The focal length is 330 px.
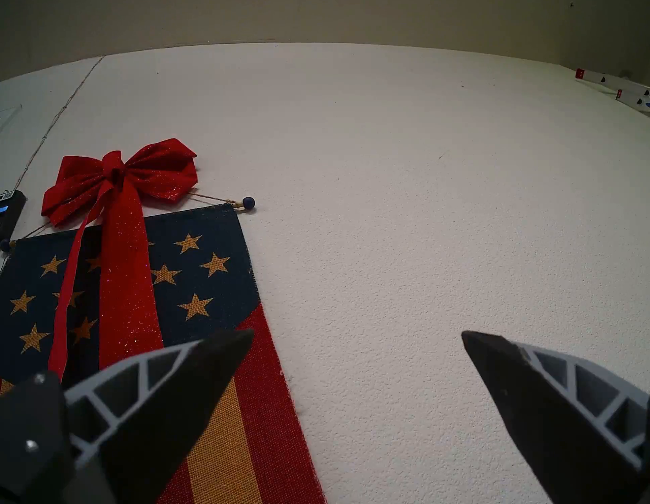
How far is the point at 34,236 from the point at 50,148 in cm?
34.3

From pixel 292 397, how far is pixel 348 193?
1.188 ft

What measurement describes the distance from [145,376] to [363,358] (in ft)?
0.93

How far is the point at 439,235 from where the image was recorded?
493mm

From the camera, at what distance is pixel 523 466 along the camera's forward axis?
25.2 centimetres

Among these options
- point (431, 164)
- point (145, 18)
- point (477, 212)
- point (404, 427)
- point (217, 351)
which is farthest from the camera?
point (145, 18)

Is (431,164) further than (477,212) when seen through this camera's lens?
Yes

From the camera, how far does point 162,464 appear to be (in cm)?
7.0

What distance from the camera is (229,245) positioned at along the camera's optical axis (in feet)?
1.45

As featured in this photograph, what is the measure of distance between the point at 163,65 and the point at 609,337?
58.28 inches

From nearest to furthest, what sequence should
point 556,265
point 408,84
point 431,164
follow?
point 556,265, point 431,164, point 408,84

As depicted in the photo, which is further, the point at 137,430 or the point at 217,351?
the point at 217,351

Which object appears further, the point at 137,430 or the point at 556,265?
the point at 556,265

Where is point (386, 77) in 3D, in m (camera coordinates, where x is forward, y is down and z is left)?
(1.178, -0.659, -0.227)

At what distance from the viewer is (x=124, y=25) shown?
1.25 metres

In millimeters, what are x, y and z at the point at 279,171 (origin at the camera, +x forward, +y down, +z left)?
(605, -147, 85)

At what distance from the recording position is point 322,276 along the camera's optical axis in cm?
41.7

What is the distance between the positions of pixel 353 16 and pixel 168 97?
117.1 centimetres

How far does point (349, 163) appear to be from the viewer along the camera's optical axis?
0.65 m

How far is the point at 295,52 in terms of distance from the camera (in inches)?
54.39

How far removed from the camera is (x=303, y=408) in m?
0.29

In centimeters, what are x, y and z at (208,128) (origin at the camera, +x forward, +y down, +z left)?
(73.0, -27.5, 26.3)
